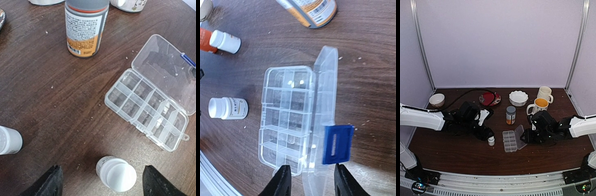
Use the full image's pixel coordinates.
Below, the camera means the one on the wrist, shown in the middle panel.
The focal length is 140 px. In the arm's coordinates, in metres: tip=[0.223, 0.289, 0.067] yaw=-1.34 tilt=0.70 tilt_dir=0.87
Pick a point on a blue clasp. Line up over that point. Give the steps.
Blue clasp: at (337, 144)
Where the gripper would land: (335, 152)
Offset right in the picture ~ 0.020 m
Offset up in the picture ~ 0.023 m
Picture right, in the arm's axes = (cos(yaw), sin(yaw)) = (cos(-1.34), sin(-1.34)) = (0.229, -0.973)
Picture up, in the arm's axes = (-sin(yaw), cos(yaw)) = (0.973, 0.229)
Move = offset right * picture right + offset up * picture up = 0.020 * (0.229, -0.973) + 0.023 * (0.973, 0.229) = (0.027, -0.014) m
New position = tip + move = (0.223, 0.289) + (0.027, -0.014) = (0.250, 0.275) m
Length of the move = sqrt(0.027**2 + (-0.014)**2) = 0.030 m
Lined up before moving (within 0.02 m)? 0.030 >= 0.02, so no
